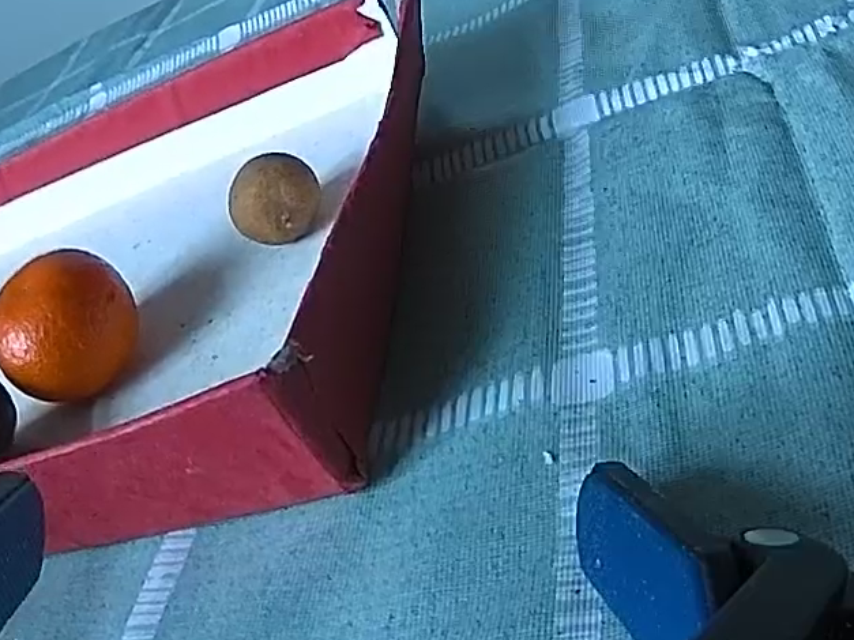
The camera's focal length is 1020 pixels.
In terms of the image's left and right, which way does the red box at (273,433) go to reach the small orange at (61,316)? Format: JSON
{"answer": "left"}
Does the small orange at (61,316) measure more than 2 centimetres in width? Format: JSON
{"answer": true}
With respect to the image's vertical axis, is the red box at (273,433) displaced down or up from the small orange at (61,316)? Format: JSON
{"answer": "down"}
